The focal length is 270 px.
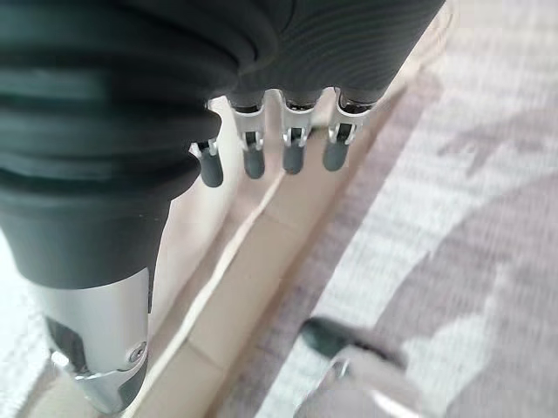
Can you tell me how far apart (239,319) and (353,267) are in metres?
0.335

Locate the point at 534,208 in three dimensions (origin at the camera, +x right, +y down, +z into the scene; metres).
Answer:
(0.571, -0.029, 0.578)

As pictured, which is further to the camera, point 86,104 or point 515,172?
point 515,172

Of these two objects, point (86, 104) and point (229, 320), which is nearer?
point (86, 104)

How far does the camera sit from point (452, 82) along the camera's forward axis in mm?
744

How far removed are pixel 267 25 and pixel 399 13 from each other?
0.042 m

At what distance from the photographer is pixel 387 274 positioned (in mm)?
593

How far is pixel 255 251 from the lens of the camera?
0.390 metres

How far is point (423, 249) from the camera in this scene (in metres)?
0.598

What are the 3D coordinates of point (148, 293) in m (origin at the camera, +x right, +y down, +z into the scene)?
(-0.032, 0.019, 0.073)

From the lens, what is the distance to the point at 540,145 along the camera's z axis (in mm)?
626

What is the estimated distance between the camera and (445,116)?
0.710 meters

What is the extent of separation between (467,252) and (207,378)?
564 mm

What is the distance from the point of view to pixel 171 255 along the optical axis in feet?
1.048

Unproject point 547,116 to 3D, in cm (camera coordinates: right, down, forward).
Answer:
(68.0, -25.7, 64.9)

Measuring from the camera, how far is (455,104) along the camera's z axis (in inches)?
28.24

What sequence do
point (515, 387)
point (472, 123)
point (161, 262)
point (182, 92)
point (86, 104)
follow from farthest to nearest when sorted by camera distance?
point (472, 123)
point (515, 387)
point (161, 262)
point (182, 92)
point (86, 104)

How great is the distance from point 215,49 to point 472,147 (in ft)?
2.613

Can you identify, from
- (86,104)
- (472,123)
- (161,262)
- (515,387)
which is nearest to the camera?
(86,104)

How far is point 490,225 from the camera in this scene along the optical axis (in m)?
0.585

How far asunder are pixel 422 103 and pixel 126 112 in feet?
2.881

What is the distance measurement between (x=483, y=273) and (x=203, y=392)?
1.870 ft
